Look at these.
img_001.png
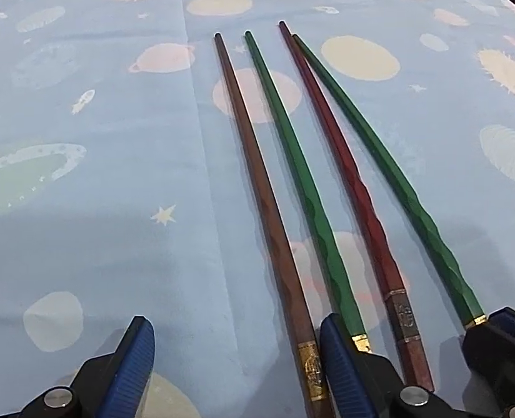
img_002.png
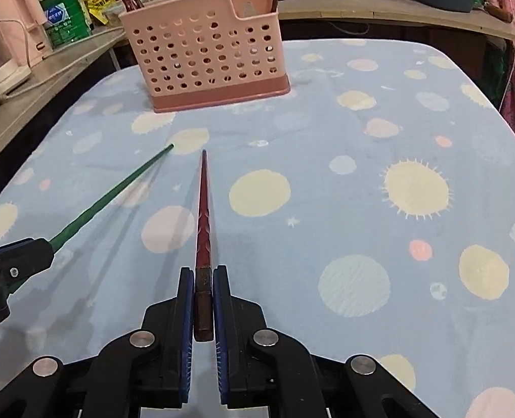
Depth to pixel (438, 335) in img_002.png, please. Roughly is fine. Maybe 0.16 metres.
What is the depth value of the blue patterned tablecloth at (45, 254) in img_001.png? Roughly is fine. The depth is 0.14 metres.
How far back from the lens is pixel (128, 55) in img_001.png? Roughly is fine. 0.22 metres.
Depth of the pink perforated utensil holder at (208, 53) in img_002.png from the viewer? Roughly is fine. Somewhere near 0.33 metres.
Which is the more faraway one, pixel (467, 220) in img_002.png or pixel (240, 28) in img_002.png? I think pixel (240, 28) in img_002.png.
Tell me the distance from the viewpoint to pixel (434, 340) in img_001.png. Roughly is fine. Roughly 0.12 metres.
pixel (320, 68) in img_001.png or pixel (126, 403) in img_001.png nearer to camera Pretty sure it's pixel (126, 403) in img_001.png.
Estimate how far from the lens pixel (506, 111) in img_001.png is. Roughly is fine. About 0.21 metres.
